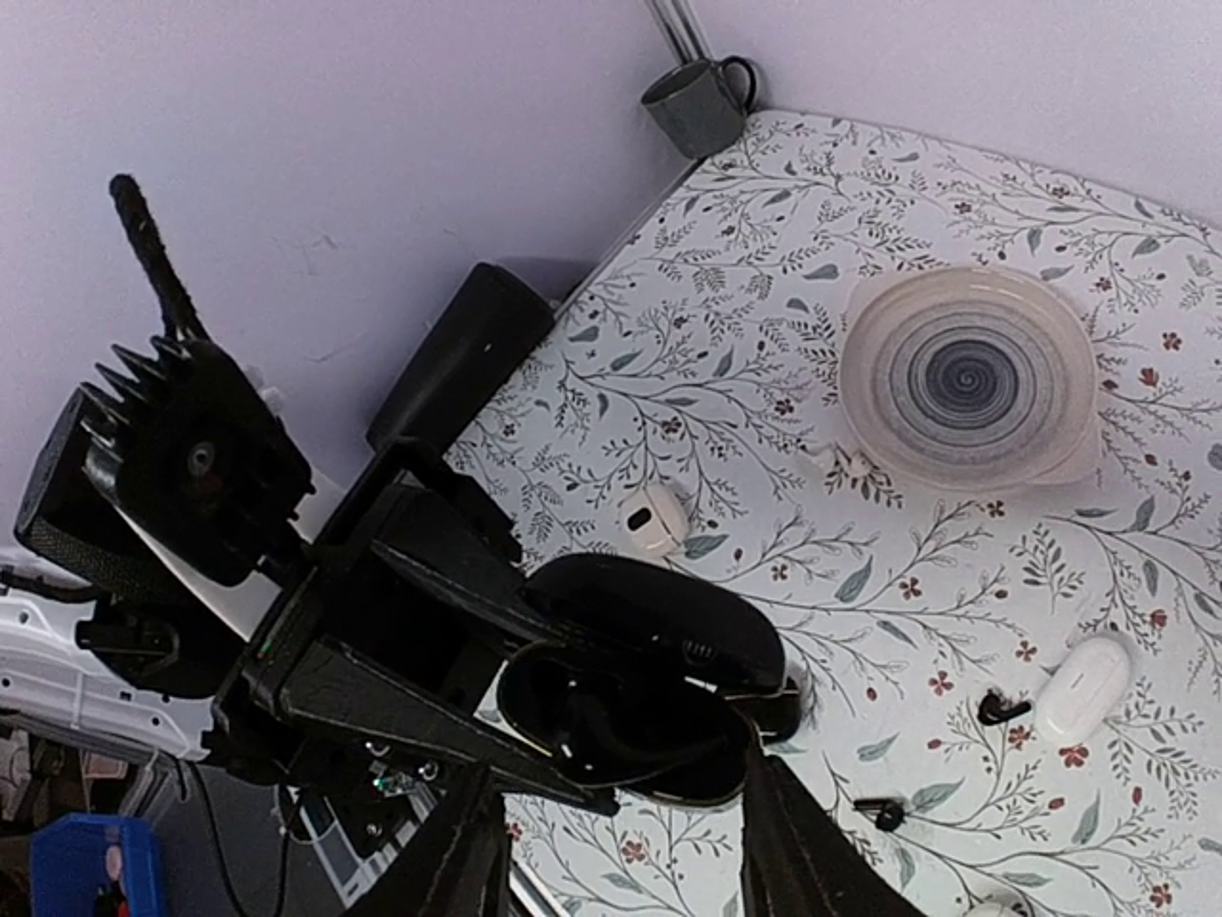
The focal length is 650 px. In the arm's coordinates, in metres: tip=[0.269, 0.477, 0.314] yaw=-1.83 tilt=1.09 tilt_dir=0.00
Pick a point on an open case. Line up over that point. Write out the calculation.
Open case: at (657, 723)
Where the gripper would land: (655, 792)
Error right in the image ~ 0.000 m
Error up in the image ~ 0.012 m
Image right, in the arm's axes = (cos(yaw), sin(yaw)) = (cos(-1.83), sin(-1.83)) = (-0.256, -0.967)
Image up, in the arm's axes = (-sin(yaw), cos(yaw)) = (0.967, -0.256)
Move = error right * image right + error up * image up = 0.000 * (-0.256, -0.967) + 0.012 * (0.967, -0.256) = (0.012, -0.003) m
Target = tip + move = (0.269, 0.477) + (0.012, -0.003) = (0.281, 0.474) m
Distance to move = sqrt(0.012**2 + (-0.003)**2) = 0.012 m
Lined up already (within 0.02 m)? 0.012 < 0.02, so yes
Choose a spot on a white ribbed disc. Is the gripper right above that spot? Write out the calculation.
White ribbed disc: at (970, 377)
Where the gripper would land: (655, 792)
Error right in the image ~ 0.131 m
Error up in the image ~ 0.255 m
Image right, in the arm's axes = (cos(yaw), sin(yaw)) = (cos(-1.83), sin(-1.83)) = (-0.256, -0.967)
Image up, in the arm's axes = (-sin(yaw), cos(yaw)) = (0.967, -0.256)
Move = error right * image right + error up * image up = 0.131 * (-0.256, -0.967) + 0.255 * (0.967, -0.256) = (0.213, -0.192) m
Target = tip + move = (0.269, 0.477) + (0.213, -0.192) = (0.482, 0.285) m
Distance to move = sqrt(0.213**2 + (-0.192)**2) = 0.287 m
Lined up (within 0.02 m)? 0.287 >= 0.02, so no
